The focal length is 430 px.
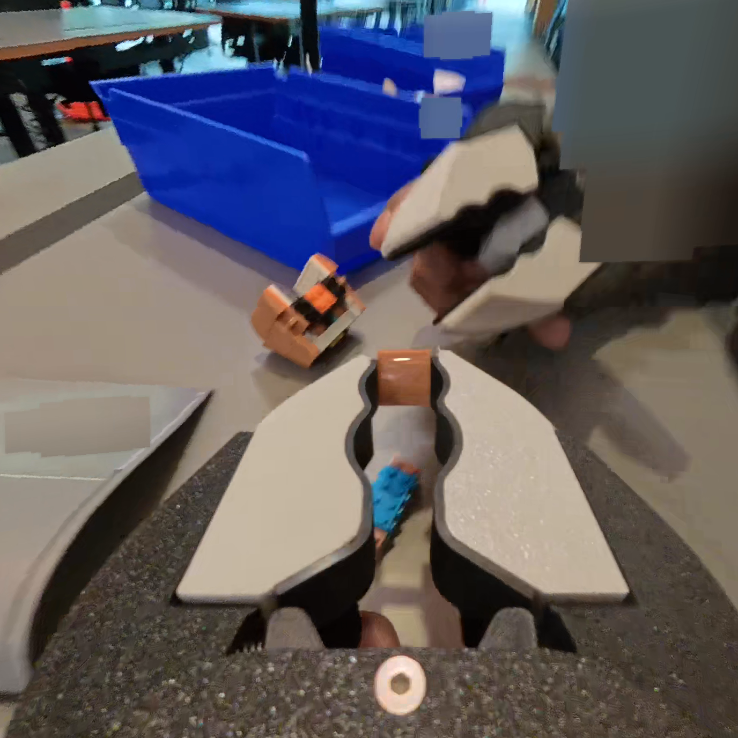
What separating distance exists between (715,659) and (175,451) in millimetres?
241

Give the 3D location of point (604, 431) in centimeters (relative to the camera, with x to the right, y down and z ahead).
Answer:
(14.4, 3.9, 24.8)

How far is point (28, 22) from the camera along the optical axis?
211.1 centimetres

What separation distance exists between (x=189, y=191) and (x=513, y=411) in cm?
42.5

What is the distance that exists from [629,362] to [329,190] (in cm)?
38.4

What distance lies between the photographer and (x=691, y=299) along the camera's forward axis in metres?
0.36

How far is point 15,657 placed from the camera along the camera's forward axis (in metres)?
0.14

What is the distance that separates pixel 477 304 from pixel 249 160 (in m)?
0.26

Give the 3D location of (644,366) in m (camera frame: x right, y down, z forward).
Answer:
(0.199, -0.001, 0.294)

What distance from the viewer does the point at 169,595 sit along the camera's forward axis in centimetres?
6.4

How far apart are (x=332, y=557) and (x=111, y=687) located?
31 mm

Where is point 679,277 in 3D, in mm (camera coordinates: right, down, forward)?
(257, -74, 339)

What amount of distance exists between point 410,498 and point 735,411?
224mm

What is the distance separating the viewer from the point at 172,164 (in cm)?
42.2

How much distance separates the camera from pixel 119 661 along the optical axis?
2.23 inches

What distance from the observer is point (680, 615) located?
0.06m

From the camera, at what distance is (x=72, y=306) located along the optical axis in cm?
34.3

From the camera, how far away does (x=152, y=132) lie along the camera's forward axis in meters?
0.41
